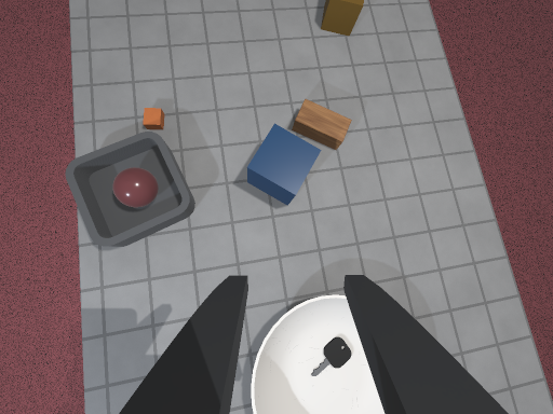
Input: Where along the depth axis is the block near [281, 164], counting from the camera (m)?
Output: ~0.262m
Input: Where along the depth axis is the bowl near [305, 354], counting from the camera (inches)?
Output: ~11.1in
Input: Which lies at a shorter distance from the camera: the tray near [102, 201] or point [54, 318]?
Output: the tray near [102, 201]
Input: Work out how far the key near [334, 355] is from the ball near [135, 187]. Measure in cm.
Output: ~27.5cm
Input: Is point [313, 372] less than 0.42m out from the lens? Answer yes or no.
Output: yes
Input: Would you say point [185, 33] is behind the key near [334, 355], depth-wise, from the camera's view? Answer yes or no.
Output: yes
